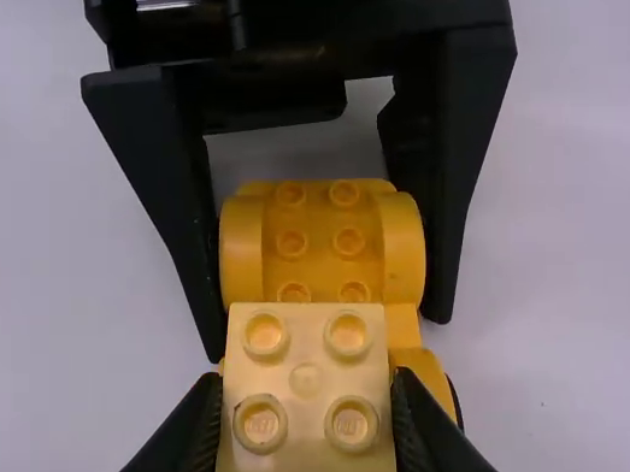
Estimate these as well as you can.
- more remote of the spot at (286, 75) and the spot at (376, 413): the spot at (286, 75)
- nearer of the spot at (398, 243) and the spot at (218, 141): the spot at (398, 243)
- the spot at (7, 201) camera distance: 16 centimetres
- estimated depth of the spot at (1, 331): 14 centimetres
